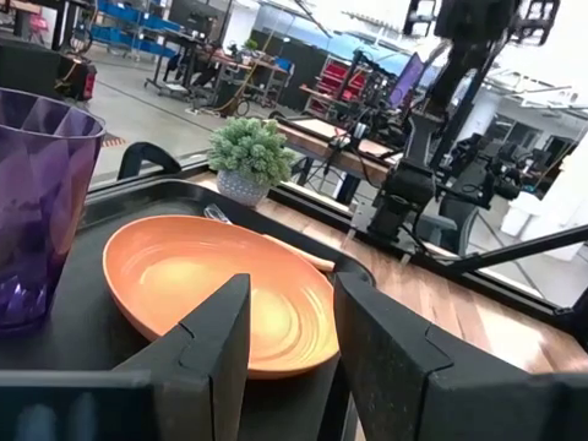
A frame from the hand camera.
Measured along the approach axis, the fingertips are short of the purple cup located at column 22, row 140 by 5 inches.
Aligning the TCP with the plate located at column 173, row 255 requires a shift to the left.
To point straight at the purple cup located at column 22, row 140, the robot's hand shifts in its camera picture up.
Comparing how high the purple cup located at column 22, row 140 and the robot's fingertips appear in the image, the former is higher.
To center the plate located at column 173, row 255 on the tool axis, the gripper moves 4 inches to the left and 5 inches down.
